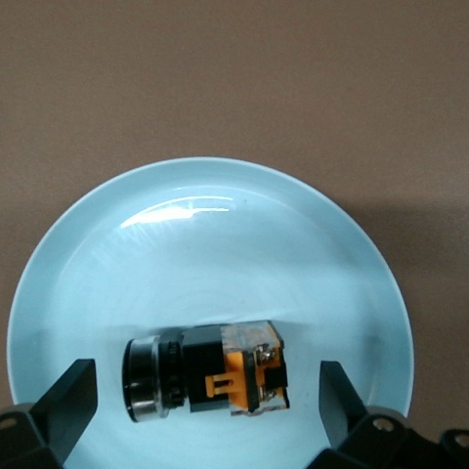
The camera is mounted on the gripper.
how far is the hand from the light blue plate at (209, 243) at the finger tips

The light blue plate at (209, 243) is 6 cm away.

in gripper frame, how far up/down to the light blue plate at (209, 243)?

The up/down move of the end effector in its own frame that lines it up with the light blue plate at (209, 243) is 6 cm up.

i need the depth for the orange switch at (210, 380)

I'd estimate 15 cm.

